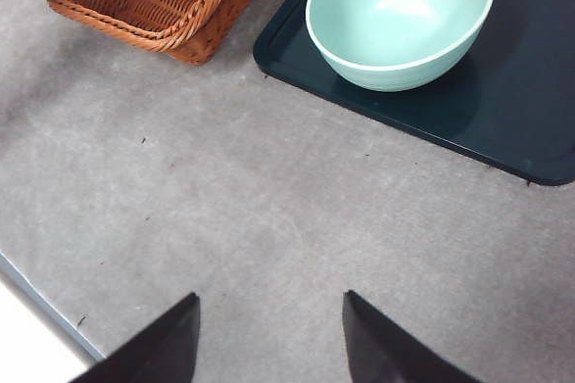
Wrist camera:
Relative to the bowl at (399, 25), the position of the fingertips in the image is lower.
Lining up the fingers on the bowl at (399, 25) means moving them 0.101 m to the right and 0.074 m up.
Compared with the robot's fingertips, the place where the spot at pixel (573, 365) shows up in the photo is lower.
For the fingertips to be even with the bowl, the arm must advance 0.268 m.
